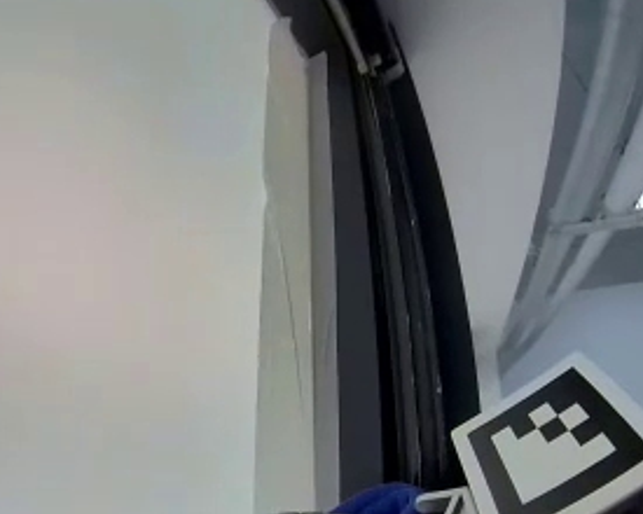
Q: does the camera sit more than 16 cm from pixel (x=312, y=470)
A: Yes
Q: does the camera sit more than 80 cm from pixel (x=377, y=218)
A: No
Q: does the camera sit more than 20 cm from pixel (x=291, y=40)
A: Yes
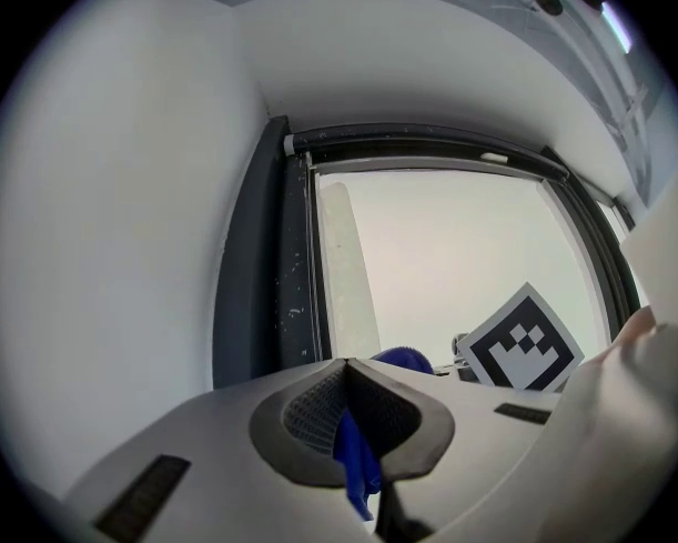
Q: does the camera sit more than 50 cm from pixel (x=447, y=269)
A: No
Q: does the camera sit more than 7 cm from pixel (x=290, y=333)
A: Yes
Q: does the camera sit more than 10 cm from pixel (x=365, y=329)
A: Yes
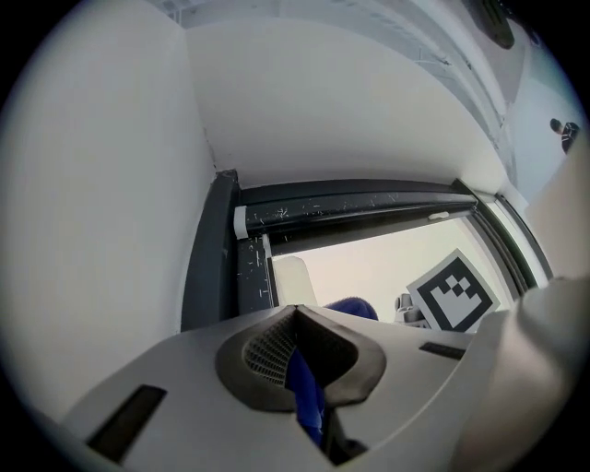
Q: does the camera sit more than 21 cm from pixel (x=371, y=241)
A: Yes
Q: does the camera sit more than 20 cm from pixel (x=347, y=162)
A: Yes
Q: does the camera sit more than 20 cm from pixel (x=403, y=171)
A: Yes
